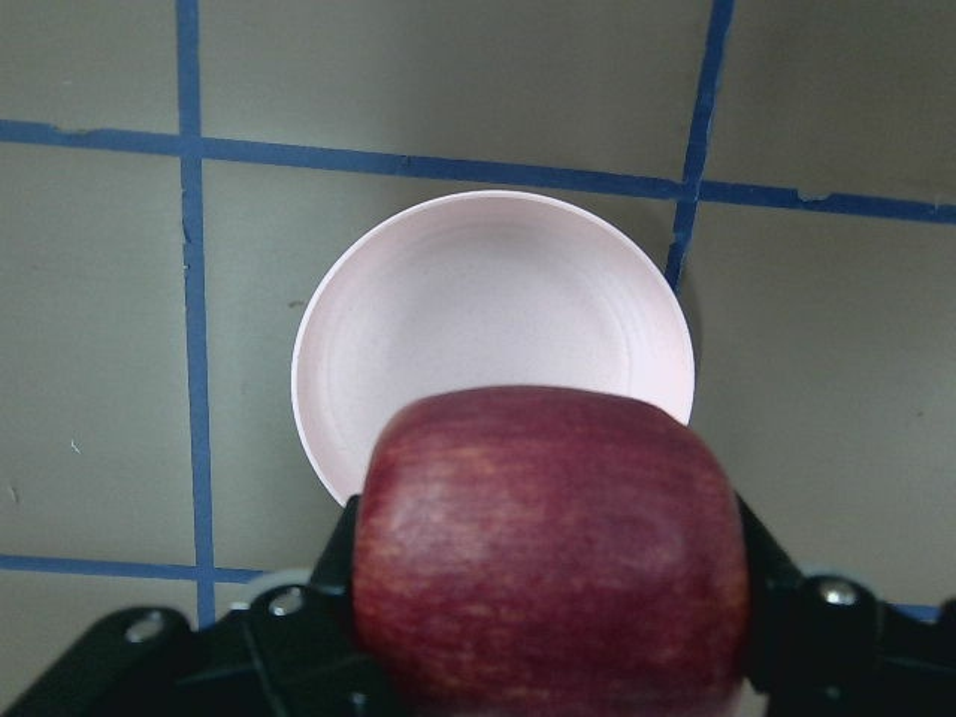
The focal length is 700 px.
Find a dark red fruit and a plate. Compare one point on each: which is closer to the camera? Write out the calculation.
Dark red fruit: pixel (550, 547), depth ≈ 10.9 cm
Plate: pixel (493, 321), depth ≈ 35.6 cm
Comparison: 10.9 < 35.6
Answer: dark red fruit
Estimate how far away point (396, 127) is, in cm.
33.0
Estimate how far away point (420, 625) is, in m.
0.108
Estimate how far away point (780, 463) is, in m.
0.391
